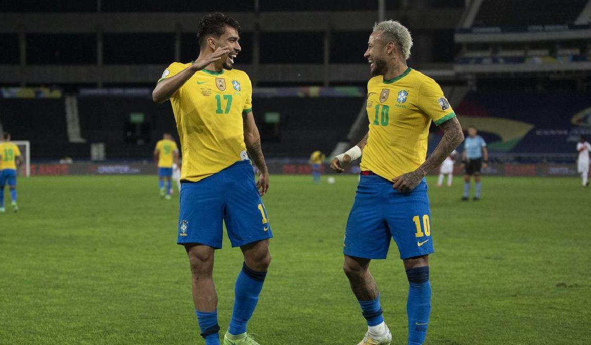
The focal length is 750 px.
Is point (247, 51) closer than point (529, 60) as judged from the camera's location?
No

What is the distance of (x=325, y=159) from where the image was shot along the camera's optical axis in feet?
167

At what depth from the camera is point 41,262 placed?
10.4 m

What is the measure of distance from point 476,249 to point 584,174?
21536 millimetres

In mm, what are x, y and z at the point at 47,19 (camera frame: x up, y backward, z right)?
(11940, -58145, -19353)

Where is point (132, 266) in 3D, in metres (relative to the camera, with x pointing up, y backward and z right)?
(-1.26, -10.03, -2.19)

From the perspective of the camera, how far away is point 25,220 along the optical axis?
16884mm

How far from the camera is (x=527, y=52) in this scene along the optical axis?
5260cm

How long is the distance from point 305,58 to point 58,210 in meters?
43.2

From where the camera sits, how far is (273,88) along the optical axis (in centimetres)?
5625

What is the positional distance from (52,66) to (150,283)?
53553 mm

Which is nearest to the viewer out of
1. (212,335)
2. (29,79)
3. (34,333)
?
(212,335)

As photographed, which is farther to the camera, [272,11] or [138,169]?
[272,11]

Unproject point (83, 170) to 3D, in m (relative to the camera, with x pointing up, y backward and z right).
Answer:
(0.14, -46.19, -13.15)

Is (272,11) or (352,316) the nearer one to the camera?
(352,316)

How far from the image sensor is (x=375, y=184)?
548cm

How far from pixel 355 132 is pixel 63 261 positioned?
142 ft

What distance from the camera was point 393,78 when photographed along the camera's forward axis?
554 centimetres

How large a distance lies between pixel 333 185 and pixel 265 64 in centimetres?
2902

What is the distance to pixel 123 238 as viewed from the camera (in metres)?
13.4

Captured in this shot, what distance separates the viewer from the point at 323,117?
5624 cm

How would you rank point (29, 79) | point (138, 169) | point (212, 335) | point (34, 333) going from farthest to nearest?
1. point (29, 79)
2. point (138, 169)
3. point (34, 333)
4. point (212, 335)

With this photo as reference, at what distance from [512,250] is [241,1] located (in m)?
50.8
